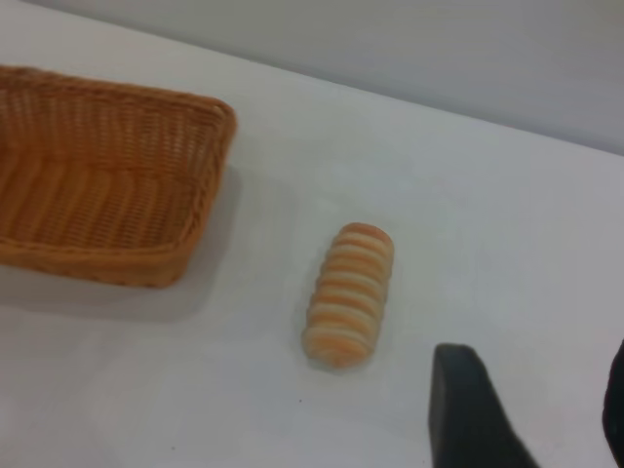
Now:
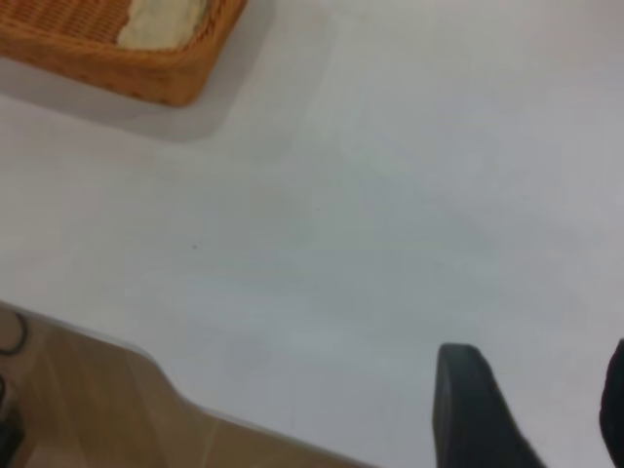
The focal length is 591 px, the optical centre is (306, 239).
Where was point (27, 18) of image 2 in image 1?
[27, 210]
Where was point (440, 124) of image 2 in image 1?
[419, 307]
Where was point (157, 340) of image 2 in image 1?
out of view
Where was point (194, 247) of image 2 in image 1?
[174, 445]
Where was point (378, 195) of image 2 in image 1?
[361, 383]
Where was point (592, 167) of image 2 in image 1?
[570, 350]
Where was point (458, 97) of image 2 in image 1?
[436, 280]
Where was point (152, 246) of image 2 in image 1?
[131, 445]
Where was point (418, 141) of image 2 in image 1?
[399, 325]
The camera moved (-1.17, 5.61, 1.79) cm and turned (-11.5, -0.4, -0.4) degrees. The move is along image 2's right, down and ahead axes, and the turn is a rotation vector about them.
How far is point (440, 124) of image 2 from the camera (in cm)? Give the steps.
Match in image 1: (419, 307)
Lens distortion: small
With the camera's turn undone = (419, 307) rotated by (11.5, 0.4, 0.4) degrees = (423, 189)
Shift in y = 189 - 124 = 65 px
Pixels from centre = 189 - 239 = -50 px
Depth = (focal length × move down - pixels from centre × move ahead) / shift = (591 × 5.61 - (-50) × 1.79) / 65 = (3315.51 - (-89.5)) / 65 = 3405.01 / 65 = 52.4 cm
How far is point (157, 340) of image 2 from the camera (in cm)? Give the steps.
Match in image 1: out of view, so can't triangulate
Estimated depth ≈ 41.9 cm
